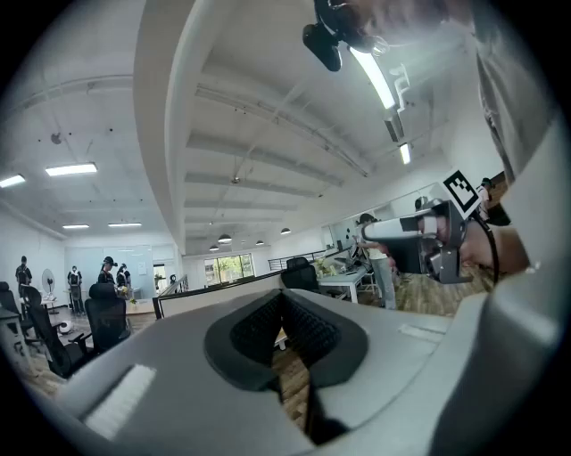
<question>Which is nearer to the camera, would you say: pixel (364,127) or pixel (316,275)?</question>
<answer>I'd say pixel (316,275).</answer>
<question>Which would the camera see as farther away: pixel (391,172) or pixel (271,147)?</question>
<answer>pixel (391,172)</answer>
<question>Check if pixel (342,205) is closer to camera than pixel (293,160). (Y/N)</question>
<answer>N</answer>
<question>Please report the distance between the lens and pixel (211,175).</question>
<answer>3.58m or so.</answer>
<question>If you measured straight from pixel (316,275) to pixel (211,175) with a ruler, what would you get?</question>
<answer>About 3.84m, straight-line.</answer>
